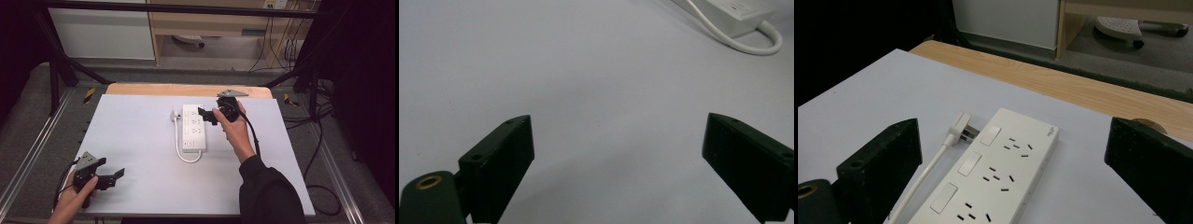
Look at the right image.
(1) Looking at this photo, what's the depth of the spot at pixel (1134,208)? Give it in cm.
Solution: 19.8 cm
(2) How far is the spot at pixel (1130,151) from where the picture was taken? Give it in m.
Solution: 0.082 m
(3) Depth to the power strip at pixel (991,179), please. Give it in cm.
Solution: 21.2 cm
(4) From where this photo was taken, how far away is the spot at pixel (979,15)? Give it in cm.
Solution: 156.7 cm
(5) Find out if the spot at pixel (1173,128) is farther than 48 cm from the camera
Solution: No
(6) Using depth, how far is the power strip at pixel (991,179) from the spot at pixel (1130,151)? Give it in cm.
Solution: 15.2 cm
